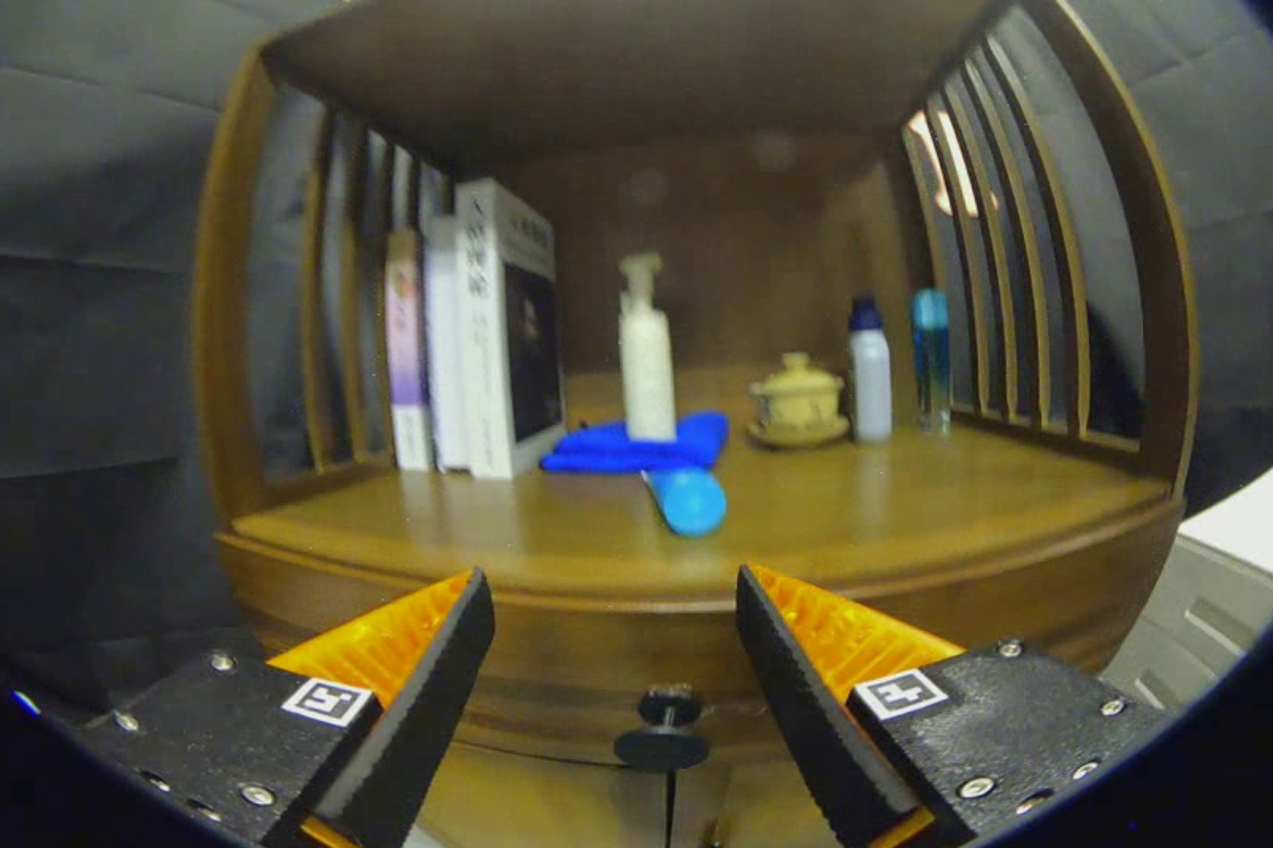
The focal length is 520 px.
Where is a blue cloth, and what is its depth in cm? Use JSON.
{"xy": [596, 452], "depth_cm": 40.0}
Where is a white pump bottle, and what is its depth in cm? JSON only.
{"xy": [646, 325], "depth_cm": 43.2}
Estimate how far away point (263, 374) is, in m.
0.76
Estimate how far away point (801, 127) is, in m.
0.47
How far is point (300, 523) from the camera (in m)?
0.26
